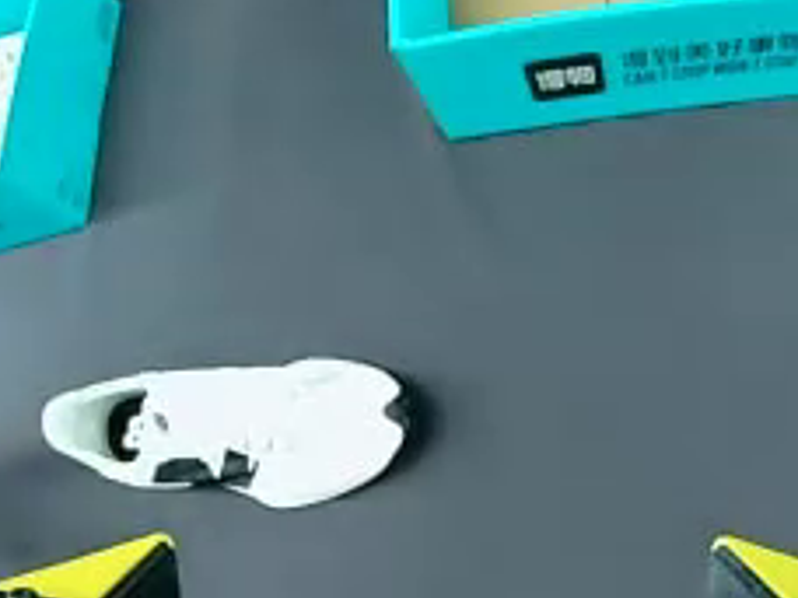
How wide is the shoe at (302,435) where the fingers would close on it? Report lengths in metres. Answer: about 0.090m
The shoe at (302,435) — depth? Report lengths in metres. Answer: about 0.504m
